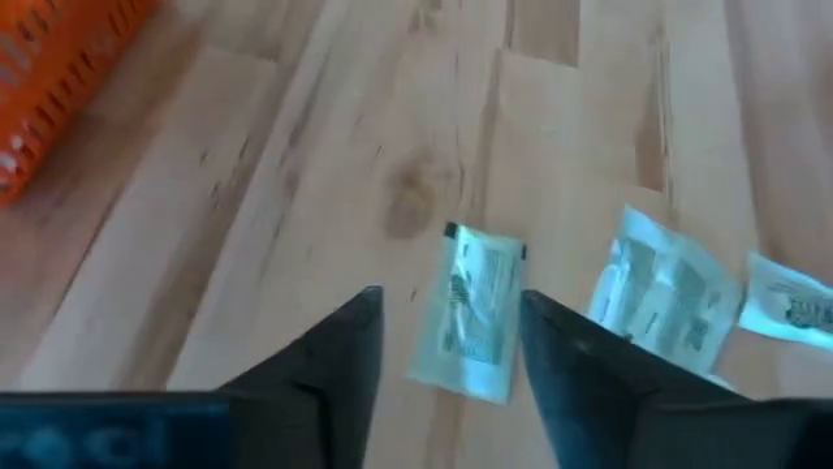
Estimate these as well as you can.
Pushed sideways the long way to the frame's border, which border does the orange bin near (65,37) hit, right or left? right
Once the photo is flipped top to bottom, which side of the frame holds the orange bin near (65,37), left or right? left
